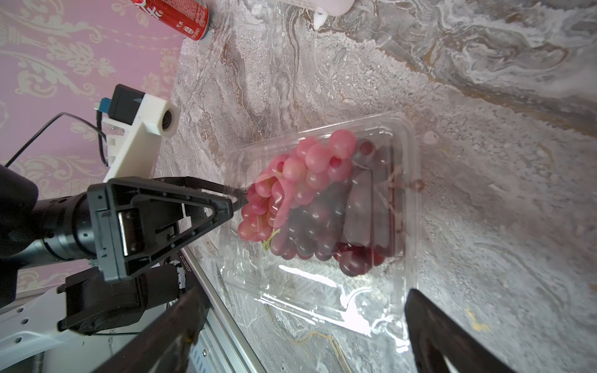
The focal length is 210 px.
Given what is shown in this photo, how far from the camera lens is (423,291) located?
0.166m

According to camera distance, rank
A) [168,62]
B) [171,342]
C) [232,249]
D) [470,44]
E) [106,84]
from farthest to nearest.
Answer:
[168,62]
[106,84]
[232,249]
[470,44]
[171,342]

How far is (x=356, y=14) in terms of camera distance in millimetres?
212

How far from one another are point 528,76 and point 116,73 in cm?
65.3

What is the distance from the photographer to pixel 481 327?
144mm

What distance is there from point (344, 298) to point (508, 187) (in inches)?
6.08

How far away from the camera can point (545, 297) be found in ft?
0.416

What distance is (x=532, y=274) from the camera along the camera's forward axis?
131 mm

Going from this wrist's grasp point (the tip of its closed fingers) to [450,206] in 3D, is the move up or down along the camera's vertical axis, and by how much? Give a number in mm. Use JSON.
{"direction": "up", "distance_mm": 34}

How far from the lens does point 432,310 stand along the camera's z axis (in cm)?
7.8

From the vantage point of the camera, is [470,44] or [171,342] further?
[470,44]

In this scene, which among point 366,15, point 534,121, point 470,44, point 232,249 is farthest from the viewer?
point 232,249

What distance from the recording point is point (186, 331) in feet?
0.287

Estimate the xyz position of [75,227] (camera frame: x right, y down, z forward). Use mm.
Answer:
(-186, 35, 175)

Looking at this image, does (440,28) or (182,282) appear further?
(182,282)

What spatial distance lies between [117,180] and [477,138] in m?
0.252

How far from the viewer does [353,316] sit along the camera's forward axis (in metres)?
0.200

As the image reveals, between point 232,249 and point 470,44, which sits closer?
point 470,44

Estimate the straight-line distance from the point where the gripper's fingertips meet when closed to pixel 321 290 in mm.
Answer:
141

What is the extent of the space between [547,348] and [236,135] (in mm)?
357

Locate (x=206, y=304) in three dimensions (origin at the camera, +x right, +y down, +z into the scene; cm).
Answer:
(-15.4, 19.0, 35.3)

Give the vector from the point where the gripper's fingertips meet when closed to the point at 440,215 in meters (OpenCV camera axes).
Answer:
(0.109, -0.027, 0.066)

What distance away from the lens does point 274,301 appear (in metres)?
0.263

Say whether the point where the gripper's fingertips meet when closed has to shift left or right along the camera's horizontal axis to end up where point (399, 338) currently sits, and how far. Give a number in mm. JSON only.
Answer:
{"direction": "right", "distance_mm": 84}

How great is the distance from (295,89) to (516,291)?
25.6cm

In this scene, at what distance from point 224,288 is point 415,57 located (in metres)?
0.365

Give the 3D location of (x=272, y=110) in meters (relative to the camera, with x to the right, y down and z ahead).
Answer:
(-0.035, -0.090, 0.281)
